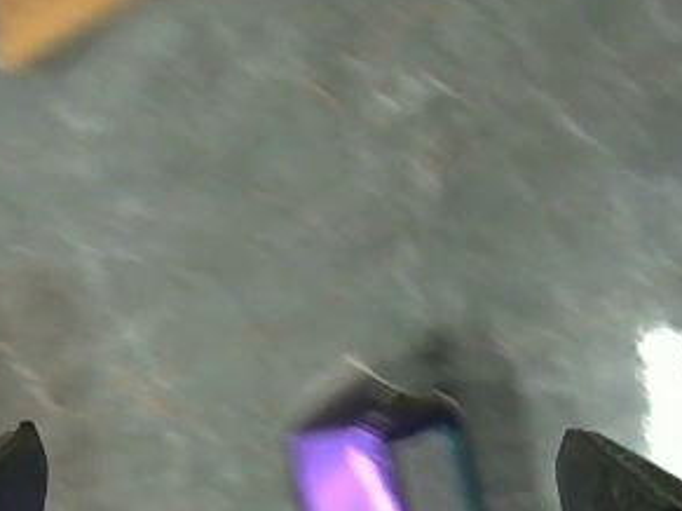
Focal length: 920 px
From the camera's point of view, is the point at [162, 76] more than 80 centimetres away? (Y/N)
N

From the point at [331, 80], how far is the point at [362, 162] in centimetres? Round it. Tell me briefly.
Straight line: 3 centimetres.

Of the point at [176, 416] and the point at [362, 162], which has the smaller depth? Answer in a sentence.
That's the point at [362, 162].

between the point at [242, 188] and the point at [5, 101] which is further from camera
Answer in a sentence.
The point at [5, 101] is the more distant one.

